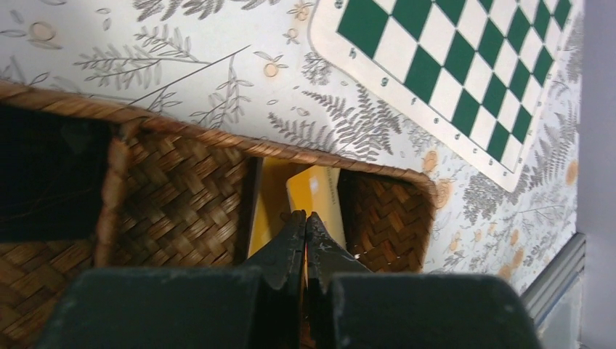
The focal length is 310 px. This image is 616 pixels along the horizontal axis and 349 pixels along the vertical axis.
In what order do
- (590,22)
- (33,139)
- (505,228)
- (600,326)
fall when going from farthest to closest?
(600,326)
(590,22)
(505,228)
(33,139)

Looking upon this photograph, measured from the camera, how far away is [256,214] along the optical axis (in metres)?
0.179

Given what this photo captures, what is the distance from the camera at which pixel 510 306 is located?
0.104ft

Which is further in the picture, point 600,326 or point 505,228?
point 600,326

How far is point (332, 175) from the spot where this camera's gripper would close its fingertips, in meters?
0.040

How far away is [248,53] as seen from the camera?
18.0 centimetres

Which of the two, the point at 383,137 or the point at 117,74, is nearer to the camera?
the point at 117,74

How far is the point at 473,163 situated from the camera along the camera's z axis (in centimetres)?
32.3

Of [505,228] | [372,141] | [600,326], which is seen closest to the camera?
[372,141]

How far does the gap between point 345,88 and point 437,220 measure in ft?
0.558

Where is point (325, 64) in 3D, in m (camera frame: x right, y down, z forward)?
(0.011, -0.076, 0.208)

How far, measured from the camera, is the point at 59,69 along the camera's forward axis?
0.136 metres

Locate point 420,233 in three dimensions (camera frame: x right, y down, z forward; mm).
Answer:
(62, 30, 172)

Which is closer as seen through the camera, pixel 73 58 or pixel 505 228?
pixel 73 58

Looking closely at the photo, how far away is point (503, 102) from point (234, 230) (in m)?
0.313

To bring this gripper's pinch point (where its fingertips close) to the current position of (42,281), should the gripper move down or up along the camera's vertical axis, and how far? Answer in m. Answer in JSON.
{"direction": "down", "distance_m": 0.030}

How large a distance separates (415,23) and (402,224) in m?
0.164

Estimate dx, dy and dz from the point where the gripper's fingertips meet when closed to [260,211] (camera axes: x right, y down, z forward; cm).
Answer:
(-2.6, 0.0, 3.0)

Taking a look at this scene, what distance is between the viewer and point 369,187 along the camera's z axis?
201mm

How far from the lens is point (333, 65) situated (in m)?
0.212

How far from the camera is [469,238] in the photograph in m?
0.346

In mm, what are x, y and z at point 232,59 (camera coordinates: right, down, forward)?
(-44, -66, 175)

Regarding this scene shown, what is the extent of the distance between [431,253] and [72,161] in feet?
0.981

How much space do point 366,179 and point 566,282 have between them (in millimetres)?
563

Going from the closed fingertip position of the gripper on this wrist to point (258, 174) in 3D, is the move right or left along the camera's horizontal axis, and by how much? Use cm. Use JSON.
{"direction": "left", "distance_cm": 2.7}

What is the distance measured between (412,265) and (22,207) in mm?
189

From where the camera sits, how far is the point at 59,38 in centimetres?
13.4
